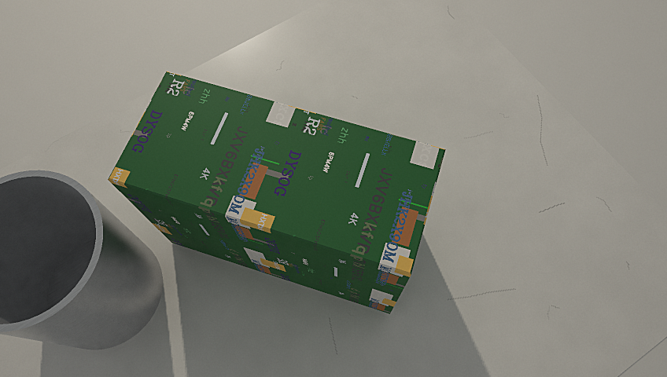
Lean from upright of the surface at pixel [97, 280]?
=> 1 degree
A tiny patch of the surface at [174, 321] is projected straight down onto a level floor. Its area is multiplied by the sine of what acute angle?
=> 90 degrees
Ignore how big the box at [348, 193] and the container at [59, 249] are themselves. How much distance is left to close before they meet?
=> 1.2 centimeters
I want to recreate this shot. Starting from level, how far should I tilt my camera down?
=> 67 degrees
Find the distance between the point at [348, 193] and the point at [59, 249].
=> 21.5 centimeters
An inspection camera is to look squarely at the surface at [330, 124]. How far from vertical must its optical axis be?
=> 0 degrees
